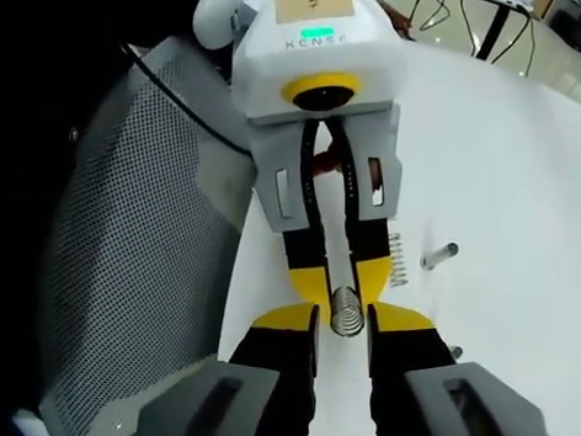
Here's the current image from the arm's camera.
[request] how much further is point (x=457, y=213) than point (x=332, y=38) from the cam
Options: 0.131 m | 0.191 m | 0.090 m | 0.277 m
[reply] 0.191 m
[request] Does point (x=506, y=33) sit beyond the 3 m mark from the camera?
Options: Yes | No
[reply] No
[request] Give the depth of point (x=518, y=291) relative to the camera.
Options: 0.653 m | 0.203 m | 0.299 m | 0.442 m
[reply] 0.203 m
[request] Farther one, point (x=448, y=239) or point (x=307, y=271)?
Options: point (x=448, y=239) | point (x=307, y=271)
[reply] point (x=448, y=239)
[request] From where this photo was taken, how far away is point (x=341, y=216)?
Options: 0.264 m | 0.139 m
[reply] 0.264 m
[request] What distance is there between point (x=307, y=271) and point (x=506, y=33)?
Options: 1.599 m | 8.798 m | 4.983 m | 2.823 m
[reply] 2.823 m
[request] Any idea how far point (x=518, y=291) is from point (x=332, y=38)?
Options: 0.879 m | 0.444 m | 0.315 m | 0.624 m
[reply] 0.315 m
